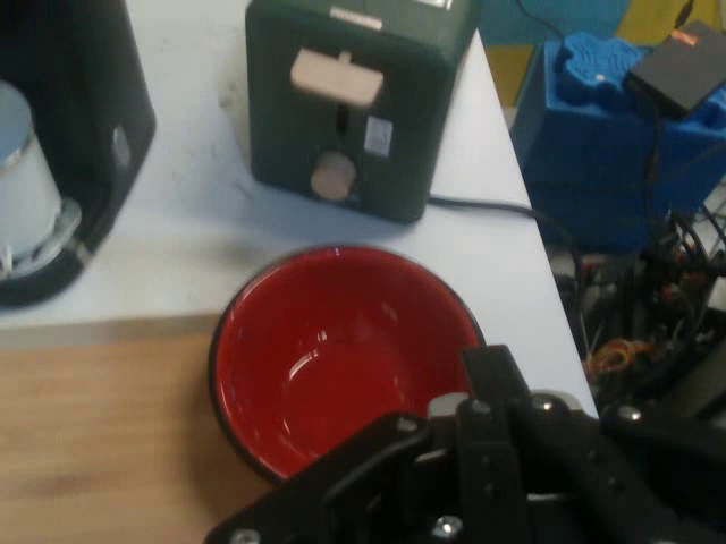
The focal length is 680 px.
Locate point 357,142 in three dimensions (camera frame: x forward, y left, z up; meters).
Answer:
(0.450, 0.004, 0.085)

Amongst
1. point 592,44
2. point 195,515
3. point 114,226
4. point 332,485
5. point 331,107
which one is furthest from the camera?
point 592,44

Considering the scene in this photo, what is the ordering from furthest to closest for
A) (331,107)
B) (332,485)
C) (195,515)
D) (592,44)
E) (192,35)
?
1. (592,44)
2. (192,35)
3. (331,107)
4. (195,515)
5. (332,485)

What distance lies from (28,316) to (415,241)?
264 millimetres

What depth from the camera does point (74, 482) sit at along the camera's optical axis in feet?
1.258

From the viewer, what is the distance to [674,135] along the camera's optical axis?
1.004 metres

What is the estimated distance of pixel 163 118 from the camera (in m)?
0.557

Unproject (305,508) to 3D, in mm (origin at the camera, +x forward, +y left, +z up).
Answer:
(110, 9, -38)

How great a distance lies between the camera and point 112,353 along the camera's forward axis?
1.415 feet

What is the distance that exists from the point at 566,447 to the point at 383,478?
33 mm

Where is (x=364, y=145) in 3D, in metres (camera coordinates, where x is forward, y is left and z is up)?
(0.450, -0.001, 0.083)

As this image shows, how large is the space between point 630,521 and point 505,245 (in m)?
0.426

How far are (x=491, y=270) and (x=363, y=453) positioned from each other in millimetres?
389

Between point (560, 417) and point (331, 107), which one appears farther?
point (331, 107)

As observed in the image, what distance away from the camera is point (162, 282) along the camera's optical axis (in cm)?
46.4

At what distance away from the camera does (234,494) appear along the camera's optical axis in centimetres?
38.7

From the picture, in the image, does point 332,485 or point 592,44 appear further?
point 592,44

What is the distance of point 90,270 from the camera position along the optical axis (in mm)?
463

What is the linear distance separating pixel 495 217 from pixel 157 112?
0.933 ft

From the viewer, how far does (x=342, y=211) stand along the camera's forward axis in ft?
1.690

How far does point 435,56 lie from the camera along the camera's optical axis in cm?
38.7

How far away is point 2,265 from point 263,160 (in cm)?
18.0
